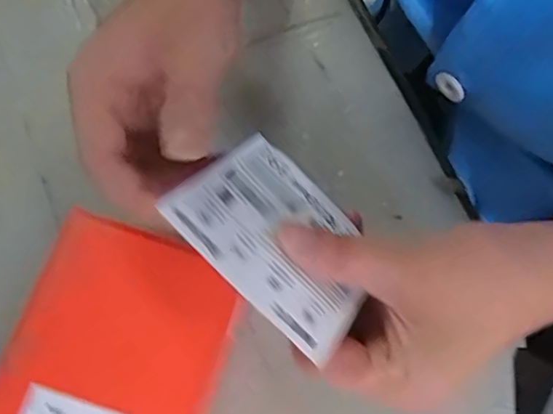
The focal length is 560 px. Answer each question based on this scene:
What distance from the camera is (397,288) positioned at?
0.210 meters

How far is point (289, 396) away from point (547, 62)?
208mm

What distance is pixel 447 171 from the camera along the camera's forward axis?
0.331 metres

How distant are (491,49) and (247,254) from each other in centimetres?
15.4

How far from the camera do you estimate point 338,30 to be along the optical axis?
35.8 cm

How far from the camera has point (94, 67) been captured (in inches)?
9.29

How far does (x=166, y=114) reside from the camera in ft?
0.679

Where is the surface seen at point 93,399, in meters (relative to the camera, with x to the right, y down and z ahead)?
(-0.080, 0.084, 0.245)

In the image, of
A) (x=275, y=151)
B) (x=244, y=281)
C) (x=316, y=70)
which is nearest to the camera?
(x=244, y=281)

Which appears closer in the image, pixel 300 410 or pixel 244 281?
pixel 244 281

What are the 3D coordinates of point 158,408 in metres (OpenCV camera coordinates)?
(-0.051, 0.089, 0.245)

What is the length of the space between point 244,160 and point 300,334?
0.080 metres

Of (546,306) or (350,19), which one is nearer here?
(546,306)

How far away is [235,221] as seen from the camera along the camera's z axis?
0.219 metres

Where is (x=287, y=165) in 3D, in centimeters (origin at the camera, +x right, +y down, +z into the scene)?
(0.5, -1.9, 24.8)

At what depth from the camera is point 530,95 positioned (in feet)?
0.861

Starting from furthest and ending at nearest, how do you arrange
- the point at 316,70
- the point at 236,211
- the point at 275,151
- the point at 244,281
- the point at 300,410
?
the point at 316,70
the point at 300,410
the point at 275,151
the point at 236,211
the point at 244,281

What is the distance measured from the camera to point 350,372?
0.695 feet

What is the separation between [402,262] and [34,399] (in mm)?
168

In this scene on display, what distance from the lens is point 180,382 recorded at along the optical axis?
9.80 inches

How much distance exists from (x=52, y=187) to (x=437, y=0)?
0.821 ft

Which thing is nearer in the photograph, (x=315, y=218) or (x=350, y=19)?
(x=315, y=218)

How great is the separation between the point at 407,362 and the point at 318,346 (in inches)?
1.43
